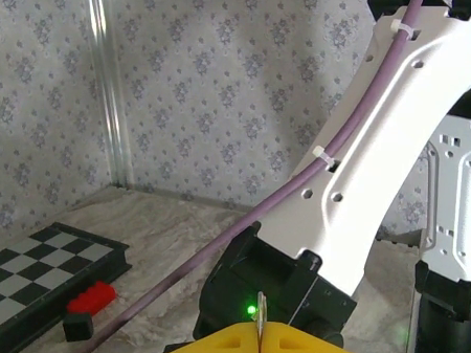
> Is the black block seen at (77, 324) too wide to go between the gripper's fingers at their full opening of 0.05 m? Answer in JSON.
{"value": false}
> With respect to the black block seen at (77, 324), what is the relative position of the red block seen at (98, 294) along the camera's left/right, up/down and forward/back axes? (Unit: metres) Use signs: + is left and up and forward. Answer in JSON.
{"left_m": -0.003, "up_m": 0.022, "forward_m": 0.066}
